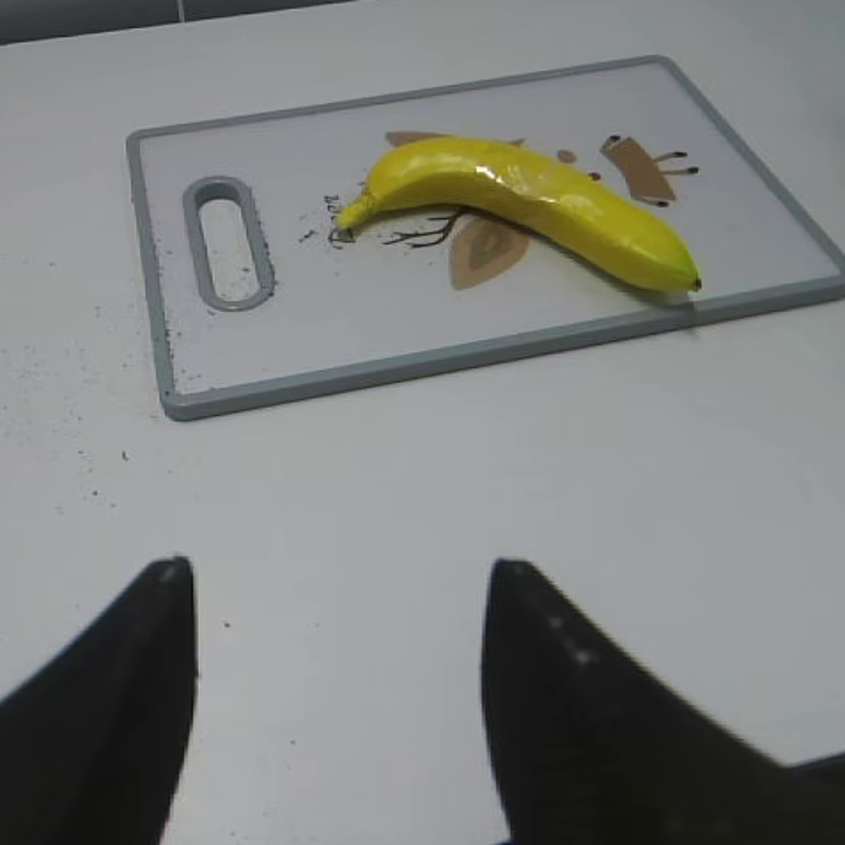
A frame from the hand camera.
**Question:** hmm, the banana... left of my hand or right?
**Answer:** Right

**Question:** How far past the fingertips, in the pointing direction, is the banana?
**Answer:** About 14.0 in

